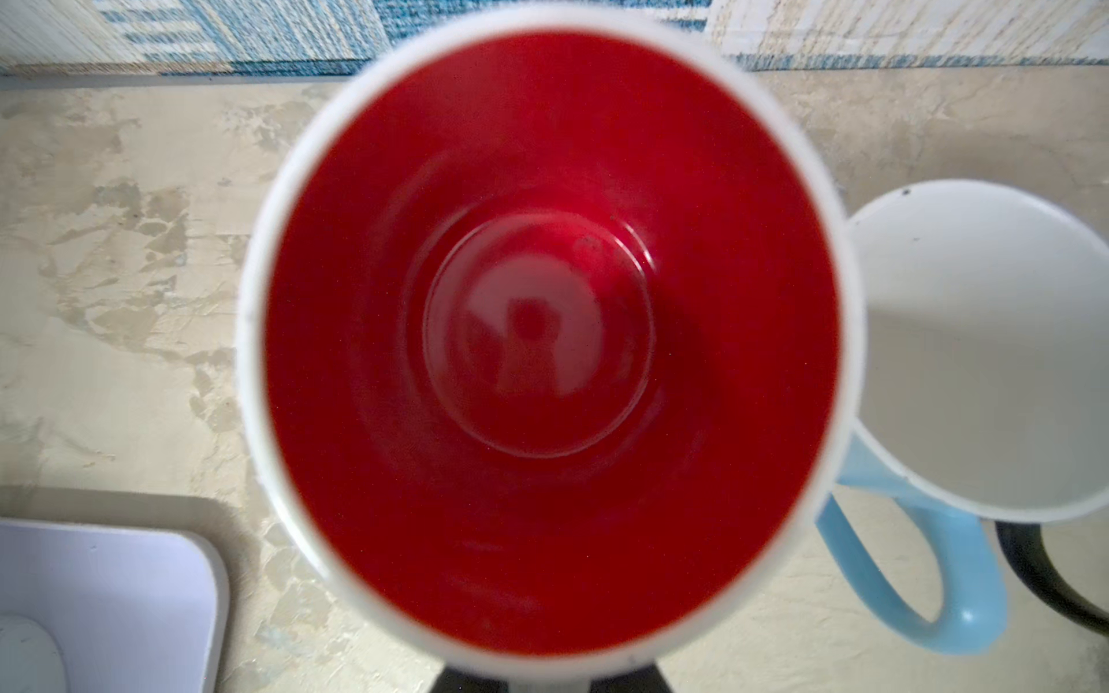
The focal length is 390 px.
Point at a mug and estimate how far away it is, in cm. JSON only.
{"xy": [979, 265], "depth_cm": 12.1}
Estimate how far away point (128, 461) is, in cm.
21.7
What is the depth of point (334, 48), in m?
0.275
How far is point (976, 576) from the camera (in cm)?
9.5
